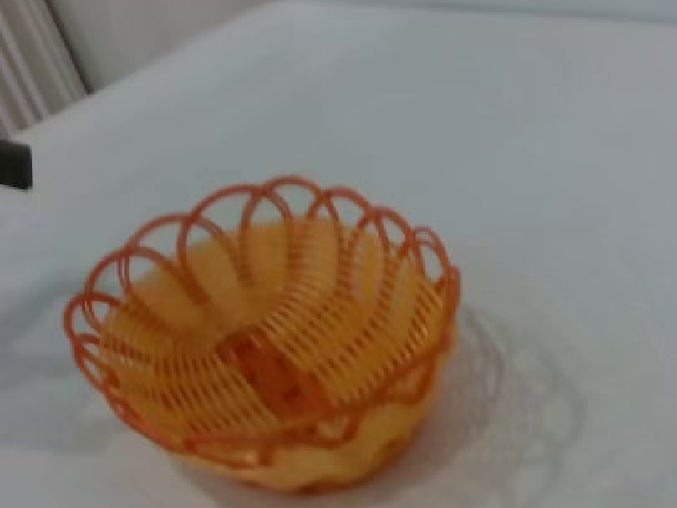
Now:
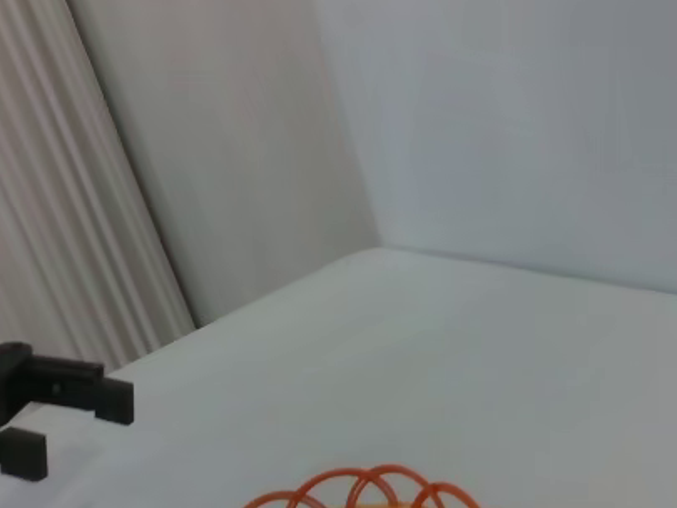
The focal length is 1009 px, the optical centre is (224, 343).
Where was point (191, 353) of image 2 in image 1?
[89, 118]
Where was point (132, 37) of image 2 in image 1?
out of view
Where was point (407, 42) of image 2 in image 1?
out of view
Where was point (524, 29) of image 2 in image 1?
out of view
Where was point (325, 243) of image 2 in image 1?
[233, 19]
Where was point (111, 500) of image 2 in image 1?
[7, 257]
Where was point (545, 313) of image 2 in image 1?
[449, 47]
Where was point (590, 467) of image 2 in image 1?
[486, 179]
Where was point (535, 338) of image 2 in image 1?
[438, 70]
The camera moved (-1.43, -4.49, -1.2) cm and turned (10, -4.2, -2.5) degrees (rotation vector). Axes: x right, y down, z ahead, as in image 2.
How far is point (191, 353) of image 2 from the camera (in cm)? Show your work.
In image 1: (89, 118)
Lens distortion: small
Corrected for the turn = (89, 118) rotated by (-10, 4.2, 2.5) degrees = (172, 295)
Disparity in y = 295 - 353 = -58 px
Pixels from centre = 295 - 343 = -48 px
Depth = (focal length · move down - pixels from centre · move ahead) / disparity = (1009 · (-4.49) - (-48) · (-1.2)) / (-58) = (-4530.41 - 57.6) / (-58) = -4588.01 / (-58) = 79.1 cm
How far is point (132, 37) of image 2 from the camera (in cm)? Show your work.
In image 1: out of view, so can't triangulate
Depth by eye ≈ 173.6 cm
